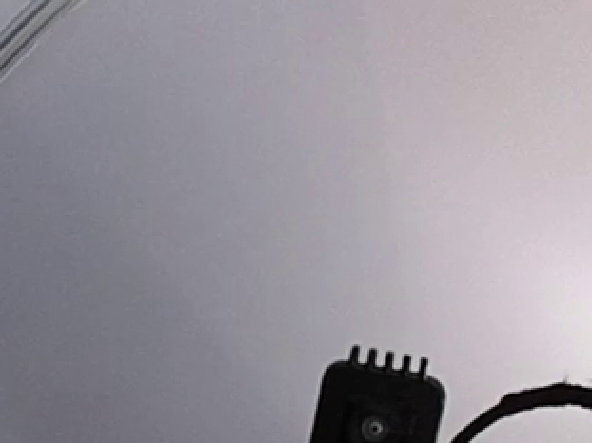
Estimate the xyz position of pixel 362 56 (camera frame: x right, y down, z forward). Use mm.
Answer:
(79, -196, 741)

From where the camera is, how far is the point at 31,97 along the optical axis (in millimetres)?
758

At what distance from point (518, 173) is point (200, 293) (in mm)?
389

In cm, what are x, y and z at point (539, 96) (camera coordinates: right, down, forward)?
(28.9, -15.3, 72.0)

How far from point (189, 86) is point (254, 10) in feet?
0.41

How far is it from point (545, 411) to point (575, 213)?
0.23m

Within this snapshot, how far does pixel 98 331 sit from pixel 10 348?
120 millimetres

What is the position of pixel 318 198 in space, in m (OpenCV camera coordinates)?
(0.026, -0.026, 0.721)

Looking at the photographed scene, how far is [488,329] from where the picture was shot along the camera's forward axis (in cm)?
68.9

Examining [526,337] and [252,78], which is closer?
[526,337]

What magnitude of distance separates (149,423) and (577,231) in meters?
0.54

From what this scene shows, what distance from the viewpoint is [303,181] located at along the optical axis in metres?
0.72

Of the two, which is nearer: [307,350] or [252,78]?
[307,350]

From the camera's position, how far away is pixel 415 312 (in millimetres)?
697

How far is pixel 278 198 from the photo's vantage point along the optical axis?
723 mm

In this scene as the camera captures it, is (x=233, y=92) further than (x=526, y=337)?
Yes

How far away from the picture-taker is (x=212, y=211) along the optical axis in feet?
2.38

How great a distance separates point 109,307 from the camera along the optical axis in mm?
716

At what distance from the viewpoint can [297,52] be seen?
29.37 inches

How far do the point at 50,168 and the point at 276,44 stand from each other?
12.28 inches

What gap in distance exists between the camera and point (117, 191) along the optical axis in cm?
73.5
